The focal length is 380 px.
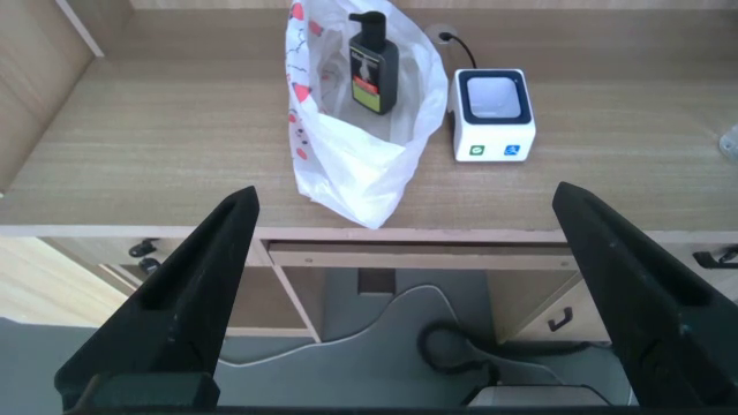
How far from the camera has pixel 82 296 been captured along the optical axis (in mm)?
848

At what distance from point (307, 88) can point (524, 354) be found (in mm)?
963

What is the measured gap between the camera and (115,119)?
1.791ft

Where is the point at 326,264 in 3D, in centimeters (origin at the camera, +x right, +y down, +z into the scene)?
(-6.2, 7.2, 56.6)

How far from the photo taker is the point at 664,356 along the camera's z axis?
0.08 metres

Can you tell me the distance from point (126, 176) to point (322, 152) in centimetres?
28.2

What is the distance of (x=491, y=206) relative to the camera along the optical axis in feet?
1.51

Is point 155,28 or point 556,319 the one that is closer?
point 155,28

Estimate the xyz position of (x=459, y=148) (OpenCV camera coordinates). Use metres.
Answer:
(0.115, -0.086, 0.477)

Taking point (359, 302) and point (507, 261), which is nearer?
point (507, 261)

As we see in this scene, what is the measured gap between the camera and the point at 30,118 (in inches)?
21.00

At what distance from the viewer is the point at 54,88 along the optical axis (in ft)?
1.86

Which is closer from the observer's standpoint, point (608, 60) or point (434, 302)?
point (608, 60)

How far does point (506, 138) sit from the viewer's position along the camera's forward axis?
0.47m

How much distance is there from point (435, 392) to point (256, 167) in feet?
2.61

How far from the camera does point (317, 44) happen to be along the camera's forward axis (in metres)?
0.56

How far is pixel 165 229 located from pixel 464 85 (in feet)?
1.35
